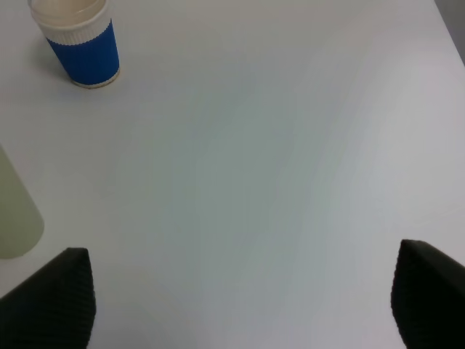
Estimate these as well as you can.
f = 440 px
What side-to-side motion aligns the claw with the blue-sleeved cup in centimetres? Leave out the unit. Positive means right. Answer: -14.7
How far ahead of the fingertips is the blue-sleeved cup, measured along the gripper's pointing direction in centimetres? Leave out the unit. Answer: 33.5
